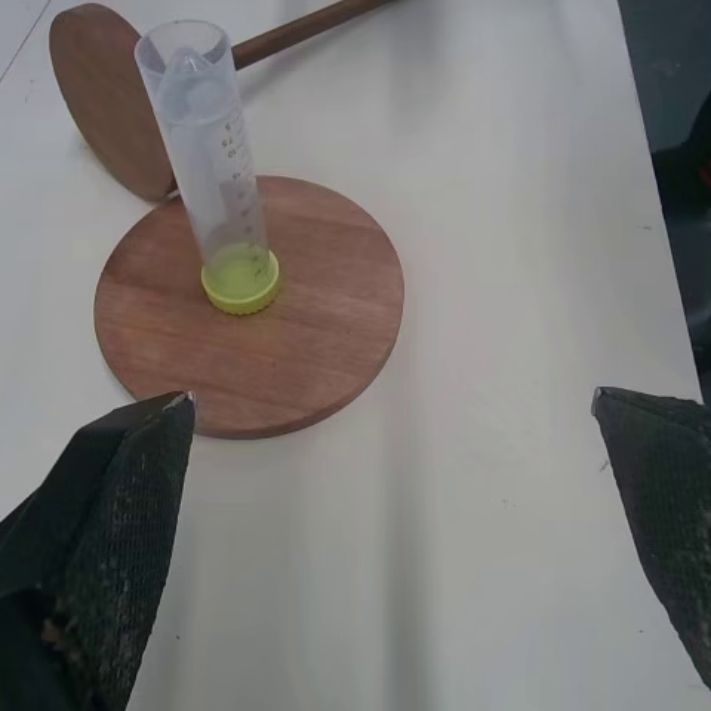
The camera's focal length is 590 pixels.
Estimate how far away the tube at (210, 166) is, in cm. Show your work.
Actual size ≈ 2.7 cm
Edges: (174, 174), (251, 158)
Apparent size = sqrt((251 - 174)^2 + (174 - 158)^2) = 79 px
Depth = focal length * actual size / apparent size = 590 * 2.7 / 79 = 20.2 cm
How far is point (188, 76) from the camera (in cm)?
17.1
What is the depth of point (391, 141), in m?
0.326
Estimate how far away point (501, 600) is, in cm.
21.4
